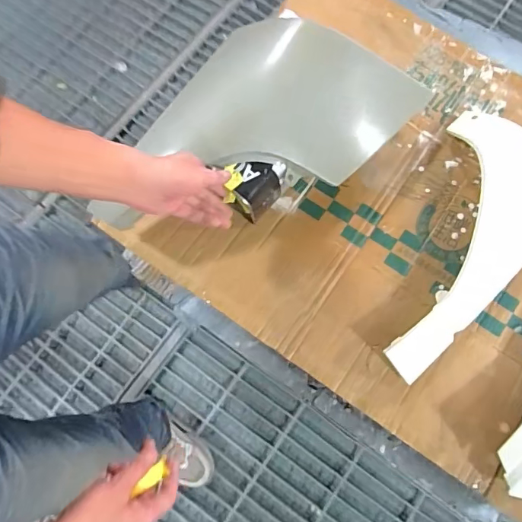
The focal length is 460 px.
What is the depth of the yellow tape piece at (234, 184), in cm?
59.9
